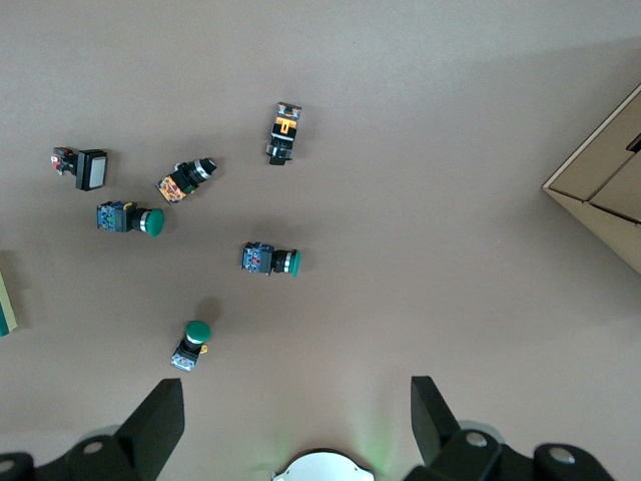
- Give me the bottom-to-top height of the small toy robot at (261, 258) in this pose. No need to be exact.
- About 3 centimeters.
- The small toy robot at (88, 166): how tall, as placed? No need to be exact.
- About 3 centimeters.
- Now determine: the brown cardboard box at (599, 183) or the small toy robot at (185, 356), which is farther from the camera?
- The small toy robot.
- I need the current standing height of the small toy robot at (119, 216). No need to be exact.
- About 3 centimeters.
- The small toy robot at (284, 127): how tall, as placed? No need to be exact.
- About 3 centimeters.
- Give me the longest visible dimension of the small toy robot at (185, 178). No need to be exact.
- About 8 centimeters.
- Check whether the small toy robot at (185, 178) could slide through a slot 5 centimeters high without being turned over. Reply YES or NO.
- YES.
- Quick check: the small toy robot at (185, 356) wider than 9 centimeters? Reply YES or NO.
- NO.
